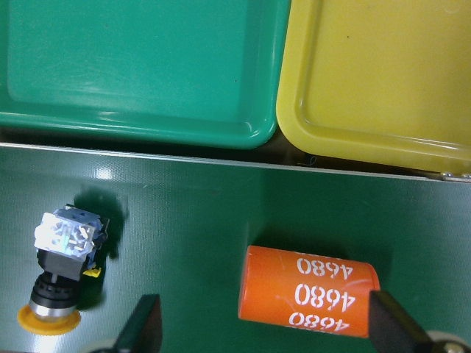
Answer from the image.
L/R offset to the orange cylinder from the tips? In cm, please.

2.1 cm right

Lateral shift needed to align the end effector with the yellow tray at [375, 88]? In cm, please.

10.4 cm right

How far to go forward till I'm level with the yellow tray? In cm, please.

14.1 cm

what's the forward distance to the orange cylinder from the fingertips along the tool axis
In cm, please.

4.2 cm

